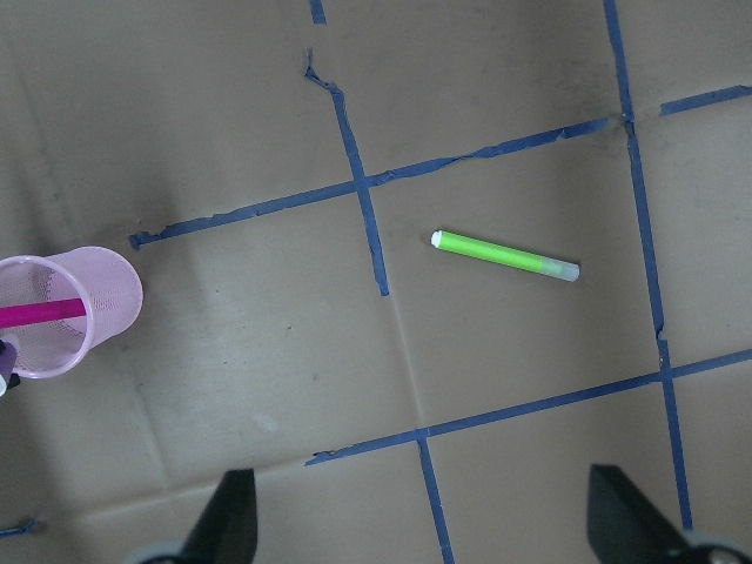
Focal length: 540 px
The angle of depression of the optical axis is 80°.
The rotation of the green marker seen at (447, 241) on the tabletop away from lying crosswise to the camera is 14°.
